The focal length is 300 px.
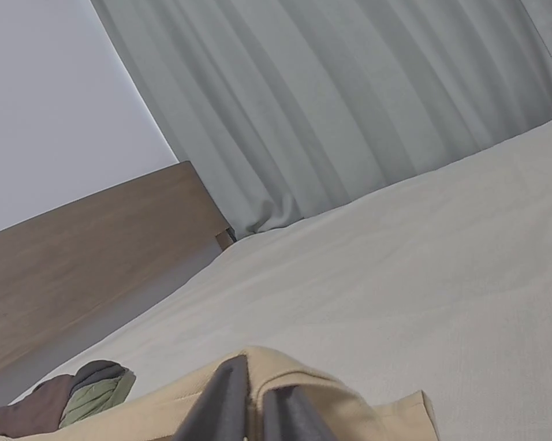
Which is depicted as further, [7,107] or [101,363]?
[7,107]

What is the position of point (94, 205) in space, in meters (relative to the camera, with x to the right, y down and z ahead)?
(-0.699, -0.053, 1.033)

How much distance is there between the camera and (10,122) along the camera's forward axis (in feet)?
2.93

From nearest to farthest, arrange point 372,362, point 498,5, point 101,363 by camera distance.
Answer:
point 372,362
point 101,363
point 498,5

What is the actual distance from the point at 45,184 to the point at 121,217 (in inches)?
13.14

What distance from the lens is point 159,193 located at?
4.074ft

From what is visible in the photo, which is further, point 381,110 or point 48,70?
point 48,70

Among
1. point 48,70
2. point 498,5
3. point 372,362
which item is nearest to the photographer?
point 372,362

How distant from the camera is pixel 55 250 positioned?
2.874 ft

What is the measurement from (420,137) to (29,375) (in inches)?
55.93

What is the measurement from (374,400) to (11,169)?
1.30 metres

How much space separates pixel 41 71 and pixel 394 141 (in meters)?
1.50

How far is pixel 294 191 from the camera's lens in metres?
1.19

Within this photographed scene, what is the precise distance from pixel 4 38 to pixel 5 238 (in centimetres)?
97.3

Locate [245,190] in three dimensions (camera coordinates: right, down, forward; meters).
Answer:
(-0.131, -0.128, 1.288)

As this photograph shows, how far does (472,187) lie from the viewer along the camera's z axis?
0.56 metres

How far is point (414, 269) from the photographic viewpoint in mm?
407

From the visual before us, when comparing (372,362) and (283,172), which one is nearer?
(372,362)

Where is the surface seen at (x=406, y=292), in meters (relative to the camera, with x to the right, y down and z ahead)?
(0.166, 0.092, 0.362)

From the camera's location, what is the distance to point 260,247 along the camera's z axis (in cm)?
104.5

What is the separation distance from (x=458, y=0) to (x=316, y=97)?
53.5 cm

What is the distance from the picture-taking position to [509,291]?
0.834 ft

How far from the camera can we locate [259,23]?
931 mm
